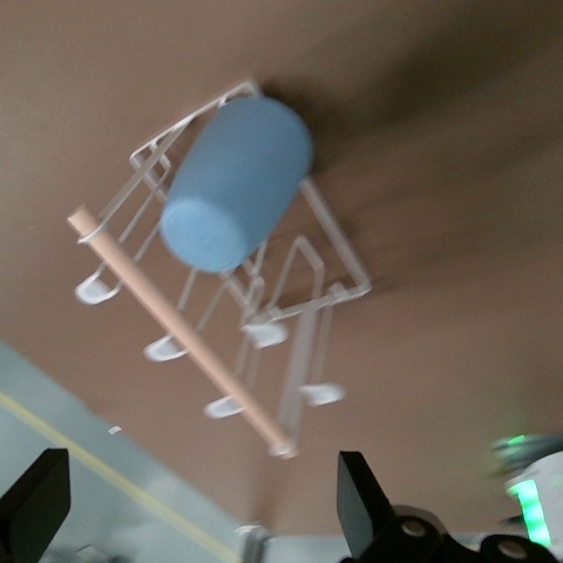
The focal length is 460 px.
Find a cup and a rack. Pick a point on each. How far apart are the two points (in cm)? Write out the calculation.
Cup: pixel (235, 185), depth ≈ 26.4 cm
Rack: pixel (307, 312), depth ≈ 47.2 cm
Gap in the image plane ≈ 11.4 cm
Depth gap = 47.2 - 26.4 = 20.8 cm
Distance = sqrt(gap in the image plane^2 + depth gap^2) = sqrt(11.4^2 + 20.8^2) = 23.7 cm
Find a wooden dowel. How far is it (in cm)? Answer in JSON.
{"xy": [184, 336], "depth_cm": 29.5}
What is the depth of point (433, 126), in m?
0.33
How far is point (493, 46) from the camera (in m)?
0.29
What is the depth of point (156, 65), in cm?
35.1
